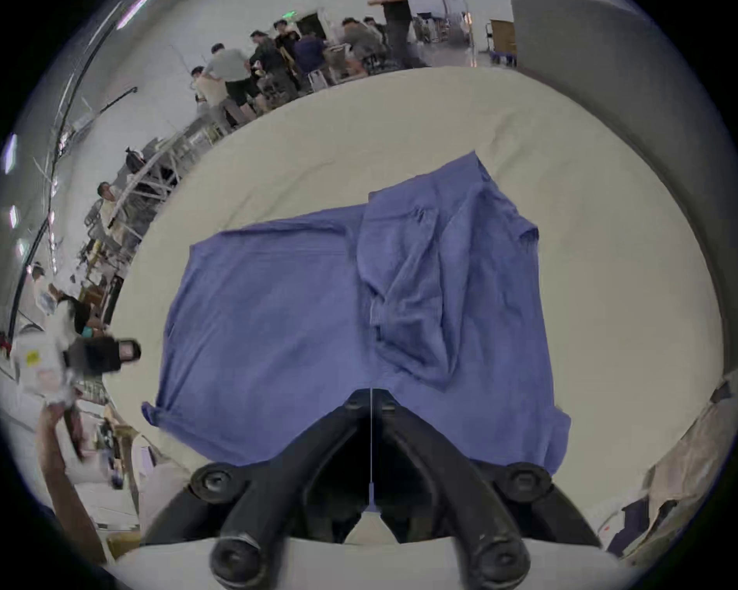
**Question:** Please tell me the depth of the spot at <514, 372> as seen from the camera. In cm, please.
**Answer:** Looks like 16.0 cm.

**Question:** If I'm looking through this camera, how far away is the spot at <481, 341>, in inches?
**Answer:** 7.1 in.

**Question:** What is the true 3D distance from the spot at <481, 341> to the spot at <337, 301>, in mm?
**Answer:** About 149 mm, straight-line.

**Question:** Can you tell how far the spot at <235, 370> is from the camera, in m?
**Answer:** 0.234 m from the camera.

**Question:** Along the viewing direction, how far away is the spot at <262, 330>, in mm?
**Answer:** Close to 247 mm.

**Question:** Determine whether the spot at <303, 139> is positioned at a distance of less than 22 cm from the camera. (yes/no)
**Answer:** no

